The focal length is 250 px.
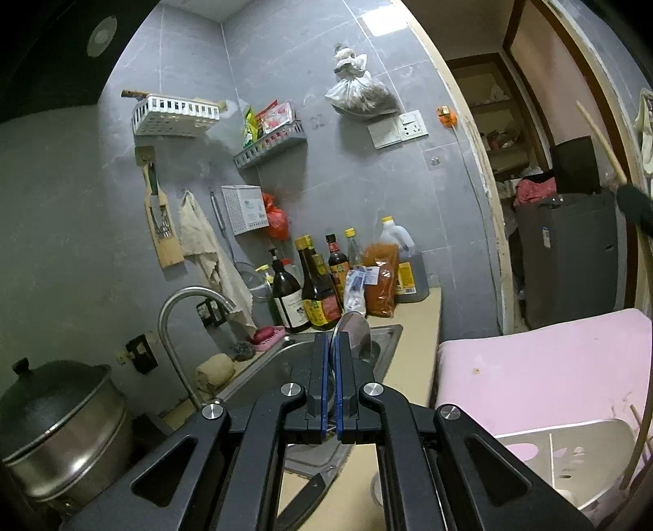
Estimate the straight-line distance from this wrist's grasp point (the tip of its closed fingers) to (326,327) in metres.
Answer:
0.582

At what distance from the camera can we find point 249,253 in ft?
2.605

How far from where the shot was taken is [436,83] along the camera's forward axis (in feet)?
1.772

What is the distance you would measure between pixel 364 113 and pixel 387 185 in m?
0.232

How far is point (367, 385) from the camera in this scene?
81 millimetres

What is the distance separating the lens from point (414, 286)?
0.668m

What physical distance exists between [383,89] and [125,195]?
73.8 cm

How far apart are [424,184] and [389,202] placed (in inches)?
4.81

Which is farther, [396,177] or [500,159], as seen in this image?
[500,159]

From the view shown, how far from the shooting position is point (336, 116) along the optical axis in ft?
2.302

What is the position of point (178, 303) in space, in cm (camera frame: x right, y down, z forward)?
(-37.8, 7.1, 54.9)

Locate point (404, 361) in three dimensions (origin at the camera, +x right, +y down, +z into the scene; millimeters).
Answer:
(144, 162, 437)

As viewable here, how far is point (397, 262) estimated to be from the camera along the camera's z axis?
0.672 meters

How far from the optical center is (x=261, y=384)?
58.0cm

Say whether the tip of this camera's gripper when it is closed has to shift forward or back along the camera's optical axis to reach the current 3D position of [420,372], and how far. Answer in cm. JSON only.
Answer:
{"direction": "forward", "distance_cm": 25.7}

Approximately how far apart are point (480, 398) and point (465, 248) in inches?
20.15

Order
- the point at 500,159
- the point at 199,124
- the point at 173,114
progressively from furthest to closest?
1. the point at 500,159
2. the point at 199,124
3. the point at 173,114

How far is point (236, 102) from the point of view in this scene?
0.811 metres

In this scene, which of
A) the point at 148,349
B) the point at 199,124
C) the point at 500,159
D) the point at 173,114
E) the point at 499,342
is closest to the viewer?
the point at 499,342

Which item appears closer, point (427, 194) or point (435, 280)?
point (427, 194)

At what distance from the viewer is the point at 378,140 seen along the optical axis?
671 millimetres

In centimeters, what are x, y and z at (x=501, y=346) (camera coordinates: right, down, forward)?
(30.1, 12.4, 34.7)

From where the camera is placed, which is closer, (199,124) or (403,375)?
(403,375)

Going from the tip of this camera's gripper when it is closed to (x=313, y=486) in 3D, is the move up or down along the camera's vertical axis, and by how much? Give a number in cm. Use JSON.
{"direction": "down", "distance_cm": 20.4}

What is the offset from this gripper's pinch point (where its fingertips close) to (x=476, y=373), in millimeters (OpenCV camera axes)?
(233, 120, 192)

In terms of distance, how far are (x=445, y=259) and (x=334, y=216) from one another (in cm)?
38.1

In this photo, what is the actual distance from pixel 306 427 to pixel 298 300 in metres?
0.672
